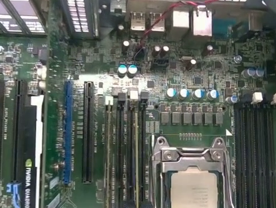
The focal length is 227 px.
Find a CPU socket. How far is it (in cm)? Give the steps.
Location: (193, 184)
Endpoints: (150, 185), (231, 187)
Size in the image = √((231 − 150)² + (187 − 185)²) = 81 px
Actual size ≈ 7.5 cm
Distance from the camera = focal length × actual size ÷ size in the image = 227 × 7.5 ÷ 81 = 21.0 cm
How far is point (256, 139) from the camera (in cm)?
21.6
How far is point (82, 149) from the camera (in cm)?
20.5
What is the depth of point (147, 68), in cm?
21.6
